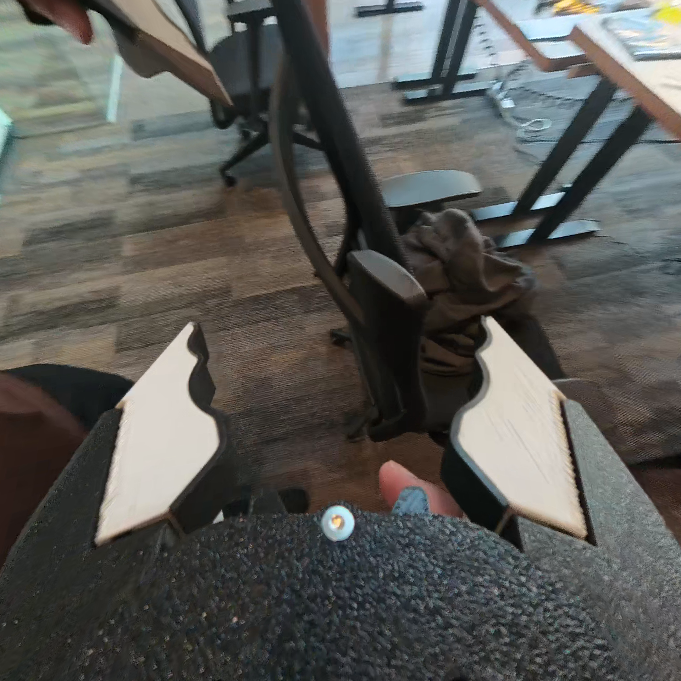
- Depth check: is the spot at (595, 375) in front of the spot at (306, 1) from the camera's point of view? Answer yes or no.
= Yes.
- please estimate depth for the spot at (220, 646)
(Unit: cm) Number only.
= 3.9
- Is the gap between the camera and the spot at (356, 373) smaller than 53 cm? Answer yes or no.
= No.
- What depth would a depth sensor at the camera report for the spot at (363, 286) in cm? Number only.
= 14.2
- Guess how far the spot at (463, 144) is from the lens. (Unit: cm) Number only.
= 168.6
